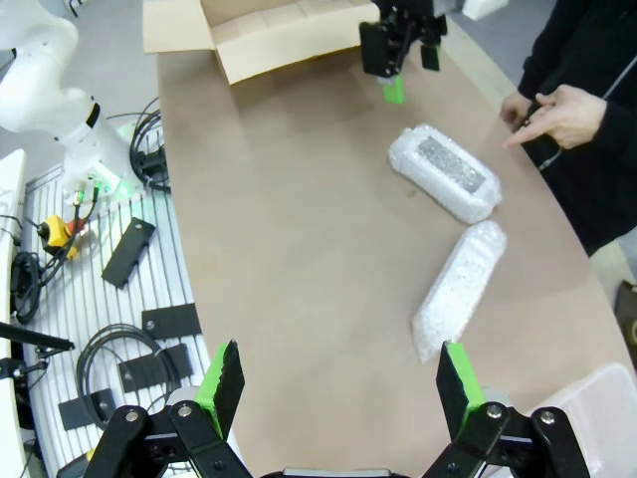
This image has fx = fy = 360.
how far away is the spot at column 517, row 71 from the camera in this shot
Roughly 172.0cm
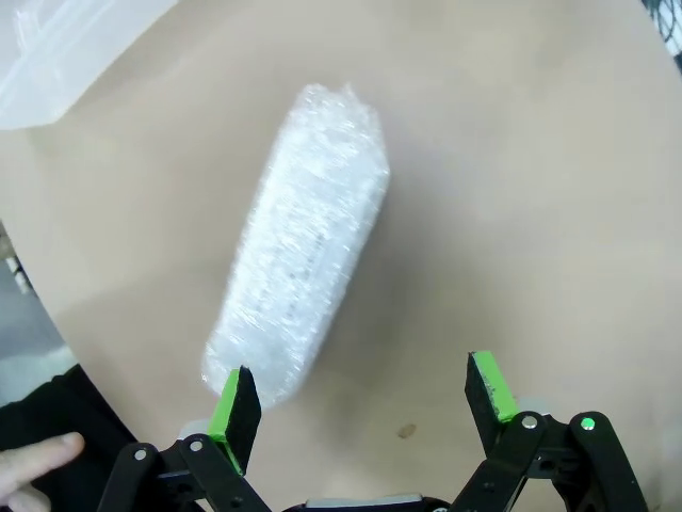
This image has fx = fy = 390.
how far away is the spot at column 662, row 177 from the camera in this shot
Roughly 21.9cm
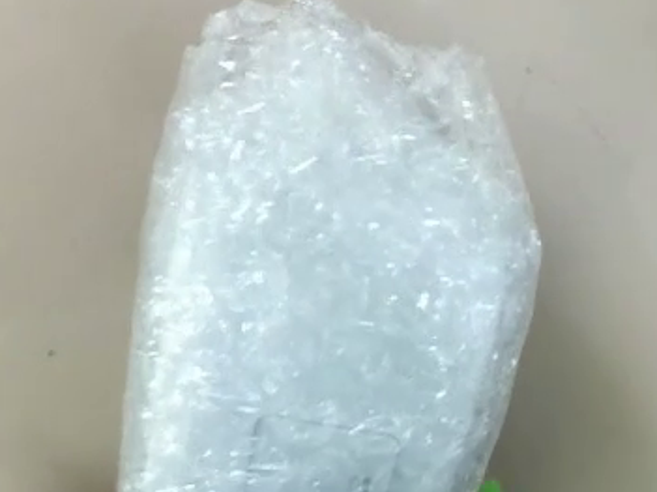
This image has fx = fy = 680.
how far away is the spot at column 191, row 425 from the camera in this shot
Roughly 8.8cm
